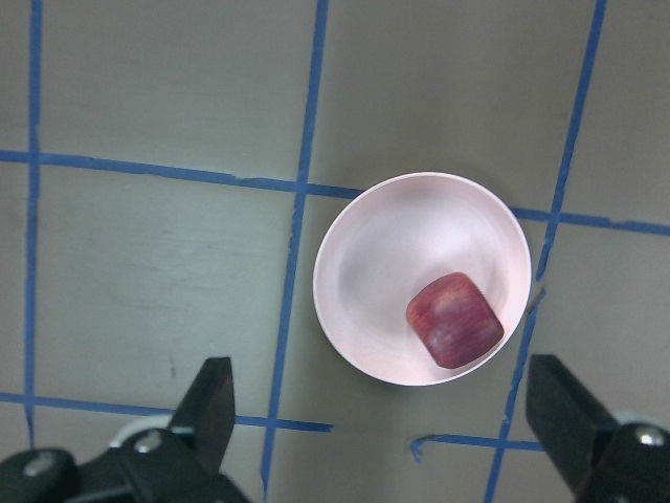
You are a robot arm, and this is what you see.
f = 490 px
Tell me if point column 597, row 303 is nearer to the camera than 600 mm. Reply YES or NO.
Answer:
YES
Depth estimate for point column 325, row 235, please. Reply in plain English.
Answer:
That's 459 mm.
Distance of point column 30, row 46 from the lens? Reply in plain English.
Answer:
Its depth is about 417 mm.
What depth would a depth sensor at the camera report for point column 500, row 136? Reply in plain English.
Answer:
446 mm from the camera.
quick check: point column 383, row 403 or point column 241, row 16 closer to cam? Reply in plain English.
Answer:
Point column 241, row 16 sits closer.
Based on this photo, what's the distance between point column 383, row 403 and point column 500, row 136? Reply in plain English.
Answer:
Just about 283 mm.
What's the distance from my viewpoint to point column 96, row 313? Reply in plain English.
Answer:
I'd say 467 mm.
Distance, point column 241, row 16 to point column 325, row 235? Reply in plain English.
Answer:
I get 203 mm.
